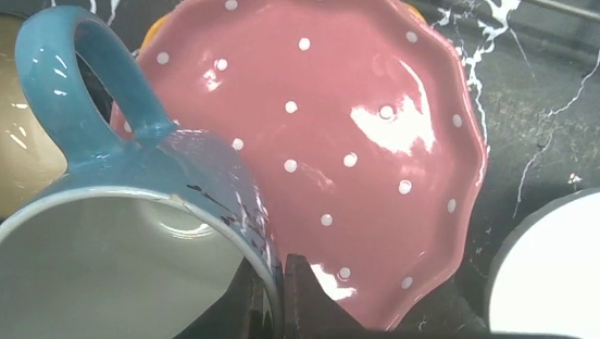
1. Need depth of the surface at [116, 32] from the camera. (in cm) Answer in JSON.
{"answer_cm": 32.1}
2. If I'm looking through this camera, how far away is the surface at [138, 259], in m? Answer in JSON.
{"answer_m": 0.159}
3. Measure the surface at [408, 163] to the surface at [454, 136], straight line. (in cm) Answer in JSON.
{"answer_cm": 2.6}
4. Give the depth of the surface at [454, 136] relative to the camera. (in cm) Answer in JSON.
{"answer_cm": 23.0}
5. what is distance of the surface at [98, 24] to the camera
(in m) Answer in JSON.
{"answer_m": 0.131}
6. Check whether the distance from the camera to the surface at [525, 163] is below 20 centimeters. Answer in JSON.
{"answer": false}
